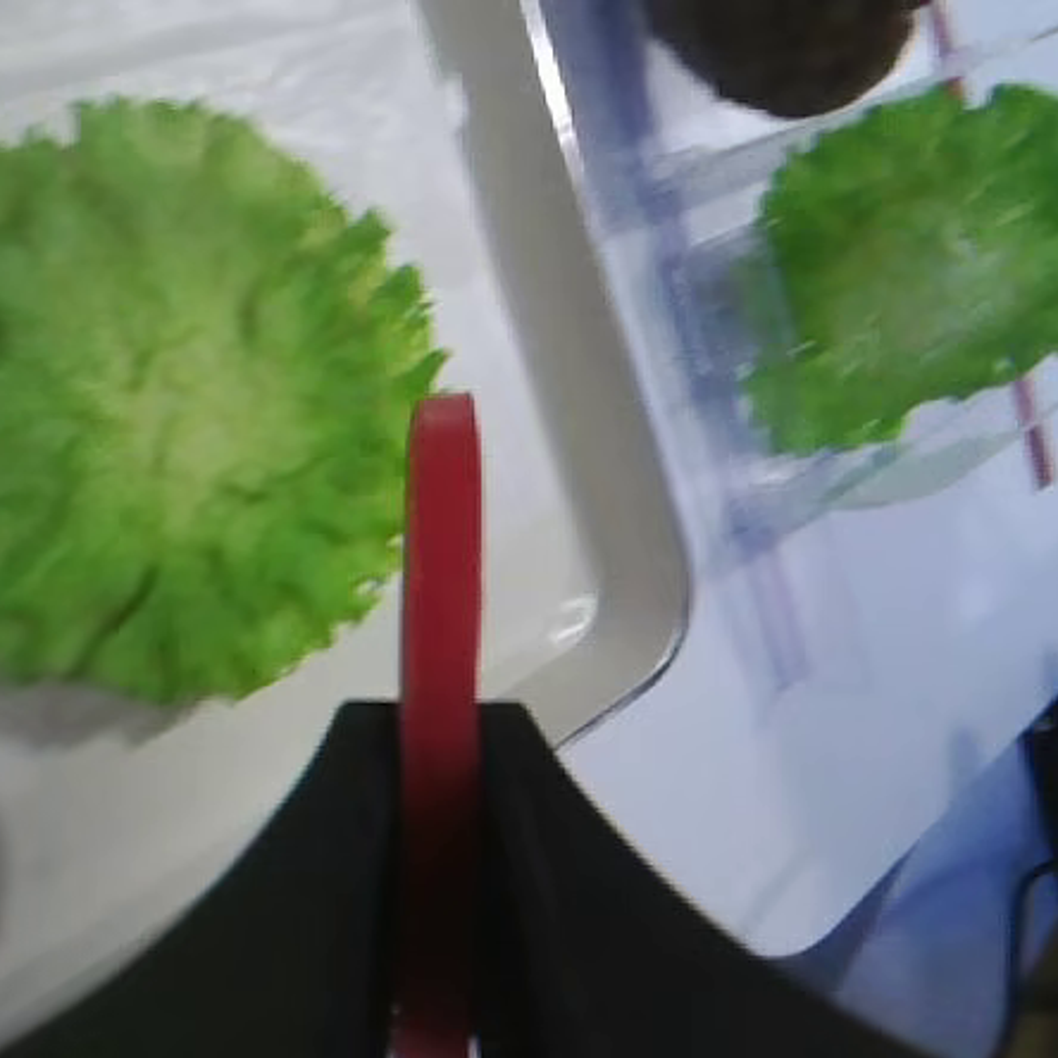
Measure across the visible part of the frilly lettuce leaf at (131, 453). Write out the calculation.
True span ≈ 11.6 cm
Endpoints: (78, 685), (212, 110)
Span in the image = sqrt((212 - 78)^2 + (685 - 110)^2) = 590 px
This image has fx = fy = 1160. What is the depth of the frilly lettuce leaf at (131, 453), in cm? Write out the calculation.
Distance from the camera = focal length * true span / span in the image = 1160 * 11.6 / 590 = 22.8 cm
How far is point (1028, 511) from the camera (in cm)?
45.0
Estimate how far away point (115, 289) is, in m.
0.223
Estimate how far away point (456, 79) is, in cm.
29.1
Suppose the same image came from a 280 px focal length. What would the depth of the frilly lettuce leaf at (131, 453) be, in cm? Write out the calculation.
Distance from the camera = focal length * true span / span in the image = 280 * 11.6 / 590 = 5.5 cm
